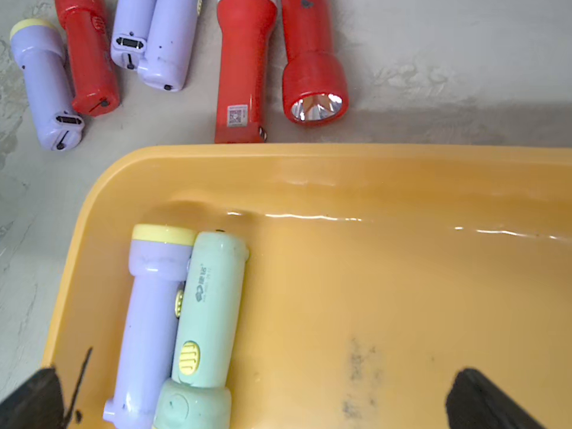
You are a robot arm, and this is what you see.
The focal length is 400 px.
[request] Camera's view: is rightward or leftward the way to push the red flashlight located at <313, 72> so it ends up touching the lilac flashlight located at <159, 247>?
[reply] Leftward
[request] Cutting the photo along a vertical line between the red flashlight located at <313, 72> and the pale green flashlight located at <195, 402>, which half, left or right, would the pale green flashlight located at <195, 402> end up in?
[reply] Left
[request] Stitching this image onto the left end of a panorama, would the pale green flashlight located at <195, 402> sit nearer the stitch line than the far edge?
[reply] No
[request] Trimming the image from the bottom edge upward, which of the lilac flashlight located at <159, 247> or the red flashlight located at <313, 72> stays visible longer?
[reply] The red flashlight
